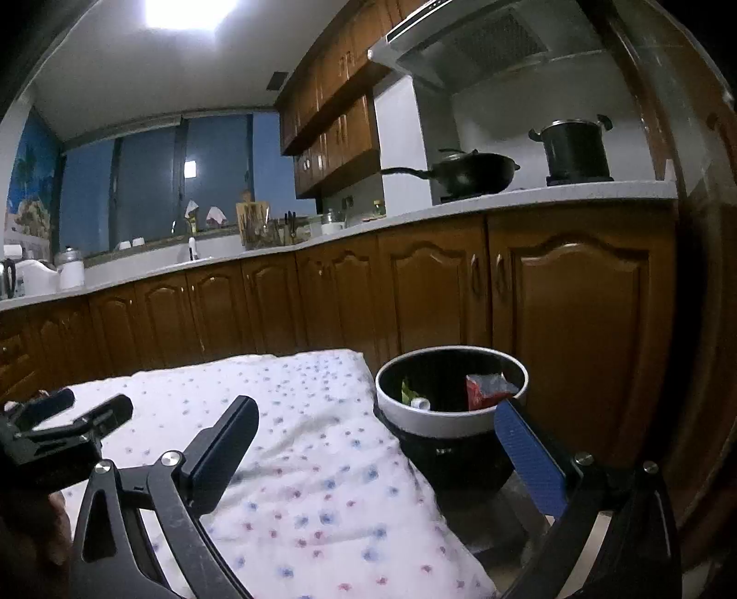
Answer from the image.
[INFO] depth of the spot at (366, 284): 112 centimeters.
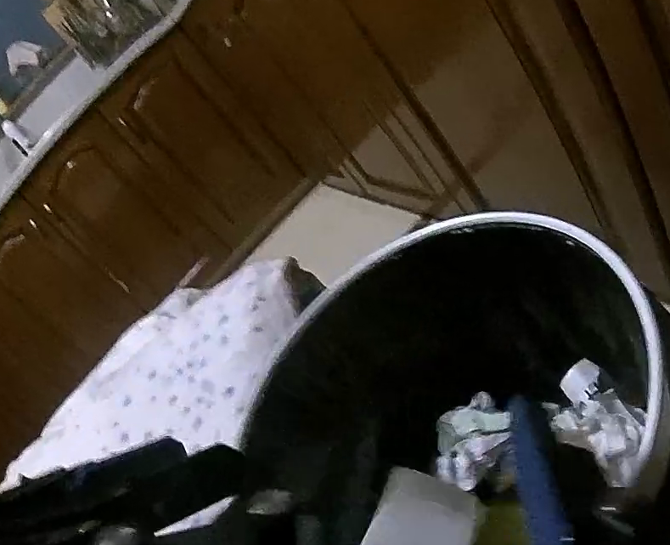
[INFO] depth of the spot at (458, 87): 64 centimeters.
